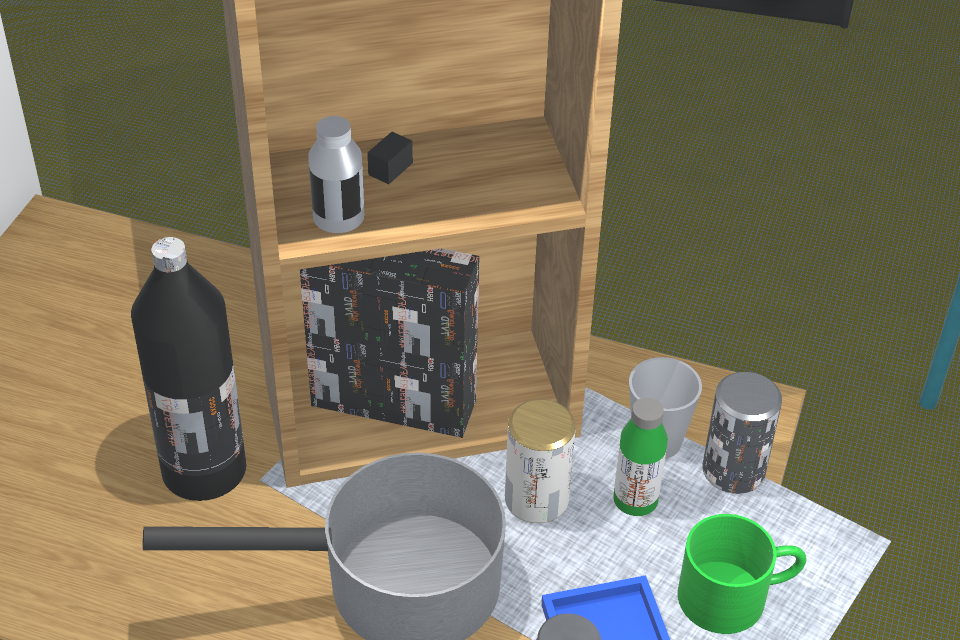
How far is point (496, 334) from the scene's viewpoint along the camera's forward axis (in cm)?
179.3

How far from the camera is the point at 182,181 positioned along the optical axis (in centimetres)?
294.2

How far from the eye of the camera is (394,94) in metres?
1.525

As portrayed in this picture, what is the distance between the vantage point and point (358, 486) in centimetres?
156.4

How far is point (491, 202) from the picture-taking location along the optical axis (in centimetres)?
149.4

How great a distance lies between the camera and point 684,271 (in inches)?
110.12

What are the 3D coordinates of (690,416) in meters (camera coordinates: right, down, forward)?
(0.216, 0.099, 1.652)

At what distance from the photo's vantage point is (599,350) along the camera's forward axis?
5.922ft

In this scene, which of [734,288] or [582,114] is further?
[734,288]

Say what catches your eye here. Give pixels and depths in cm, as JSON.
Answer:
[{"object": "block", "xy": [390, 157], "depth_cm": 149.5}, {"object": "bottle", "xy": [188, 377], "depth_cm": 151.4}]

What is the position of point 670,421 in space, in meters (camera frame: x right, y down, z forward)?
(0.194, 0.103, 1.637)

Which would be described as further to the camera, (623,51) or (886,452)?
(623,51)

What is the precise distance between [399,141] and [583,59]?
0.670 ft

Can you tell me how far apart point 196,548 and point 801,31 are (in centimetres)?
220.9

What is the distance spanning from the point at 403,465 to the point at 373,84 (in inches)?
14.61

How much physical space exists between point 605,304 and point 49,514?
1.303 meters

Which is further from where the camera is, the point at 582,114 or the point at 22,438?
the point at 22,438

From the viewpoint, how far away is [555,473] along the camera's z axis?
1.575 meters
